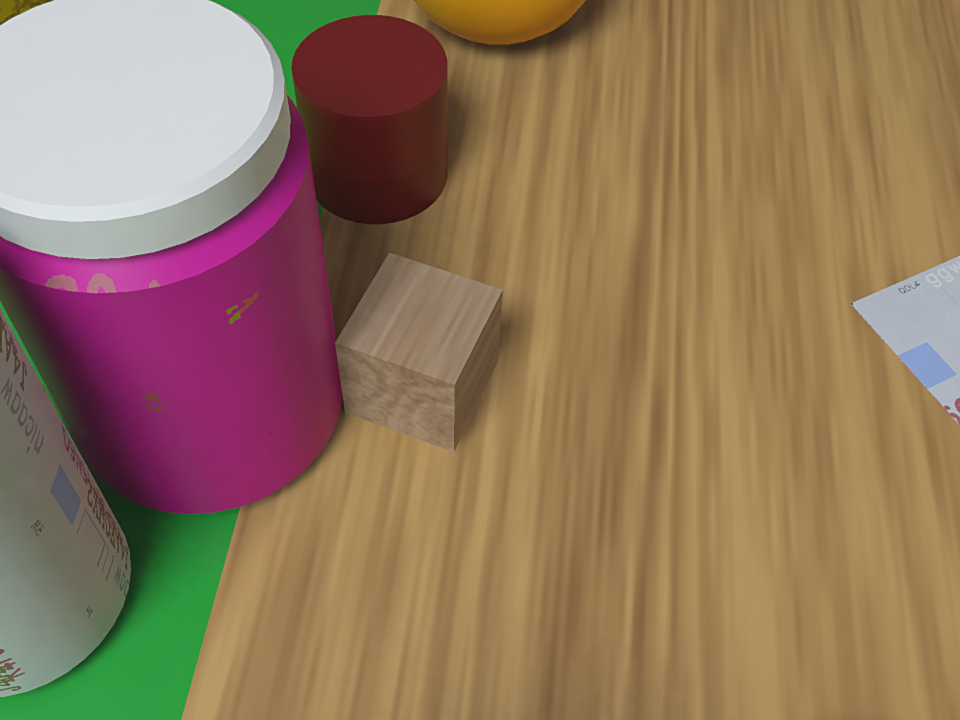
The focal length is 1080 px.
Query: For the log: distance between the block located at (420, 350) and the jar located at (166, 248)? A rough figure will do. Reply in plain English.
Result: Around 4 inches, point to point.
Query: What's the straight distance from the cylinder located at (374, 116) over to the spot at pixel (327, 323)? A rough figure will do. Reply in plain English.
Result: Approximately 3 inches.
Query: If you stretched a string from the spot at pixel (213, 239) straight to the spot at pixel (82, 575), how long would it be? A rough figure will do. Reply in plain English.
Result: It comes to 4 inches.
